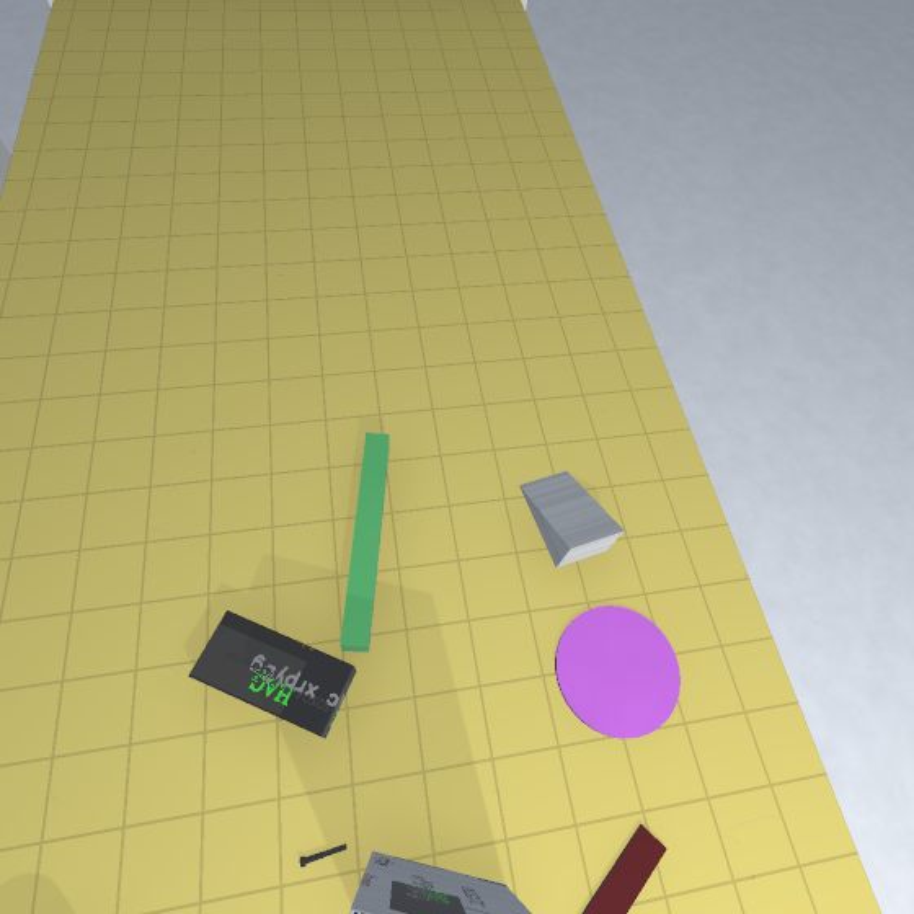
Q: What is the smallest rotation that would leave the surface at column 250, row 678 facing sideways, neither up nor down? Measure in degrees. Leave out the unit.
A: 90
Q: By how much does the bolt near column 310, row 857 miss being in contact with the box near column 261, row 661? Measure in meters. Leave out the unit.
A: 0.067
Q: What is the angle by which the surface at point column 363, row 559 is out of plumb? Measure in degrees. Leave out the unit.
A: 90
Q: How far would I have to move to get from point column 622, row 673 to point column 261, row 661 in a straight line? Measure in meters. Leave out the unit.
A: 0.277
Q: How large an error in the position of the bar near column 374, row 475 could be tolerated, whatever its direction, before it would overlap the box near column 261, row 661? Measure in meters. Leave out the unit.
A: 0.009
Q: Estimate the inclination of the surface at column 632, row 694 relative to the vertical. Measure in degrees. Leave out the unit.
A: 90
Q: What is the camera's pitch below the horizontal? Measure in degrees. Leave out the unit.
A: 62
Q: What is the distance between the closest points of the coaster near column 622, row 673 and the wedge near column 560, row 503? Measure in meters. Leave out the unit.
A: 0.042
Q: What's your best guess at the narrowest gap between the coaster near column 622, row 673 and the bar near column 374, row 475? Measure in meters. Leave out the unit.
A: 0.148
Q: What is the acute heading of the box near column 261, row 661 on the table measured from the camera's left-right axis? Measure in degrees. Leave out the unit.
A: 22
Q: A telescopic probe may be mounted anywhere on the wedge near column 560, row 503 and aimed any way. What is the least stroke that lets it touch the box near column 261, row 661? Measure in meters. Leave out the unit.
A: 0.185
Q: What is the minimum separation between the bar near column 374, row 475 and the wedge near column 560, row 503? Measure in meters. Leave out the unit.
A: 0.122
